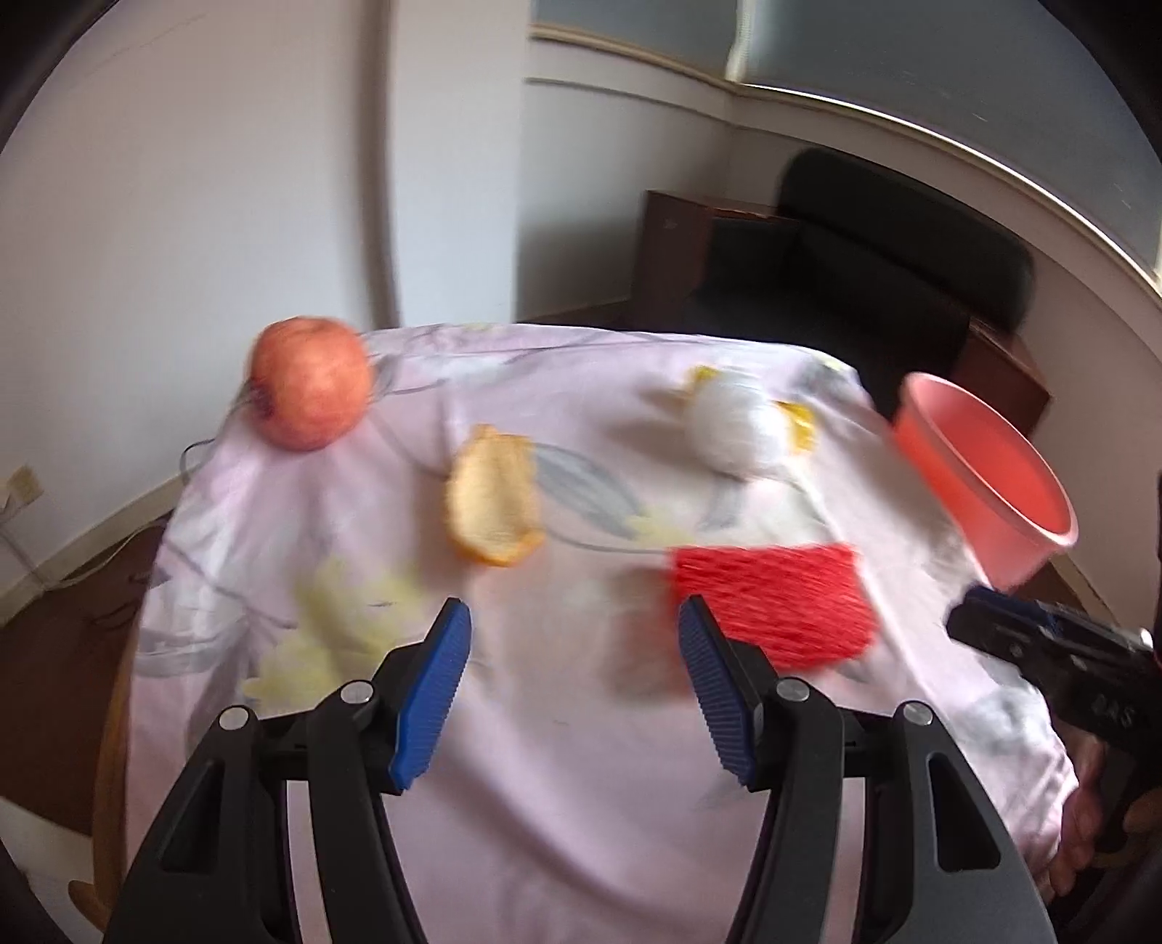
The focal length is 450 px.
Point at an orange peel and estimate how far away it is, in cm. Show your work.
Pixel: (494, 505)
Opposite edges: (443, 502), (536, 490)
Span in the image = √((536 - 443)² + (502 - 490)²) = 94 px
Real span ≈ 4.7 cm
Depth = focal length × real span / span in the image = 450 × 4.7 / 94 = 22.5 cm
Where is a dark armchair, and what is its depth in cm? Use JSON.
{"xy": [872, 247], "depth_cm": 87.7}
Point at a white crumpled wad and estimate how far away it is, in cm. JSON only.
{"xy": [734, 425], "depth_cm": 22.8}
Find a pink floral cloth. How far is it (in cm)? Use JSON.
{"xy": [582, 799], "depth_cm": 12.8}
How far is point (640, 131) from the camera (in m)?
1.028
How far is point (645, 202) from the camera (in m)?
0.831
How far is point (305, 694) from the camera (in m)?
0.140
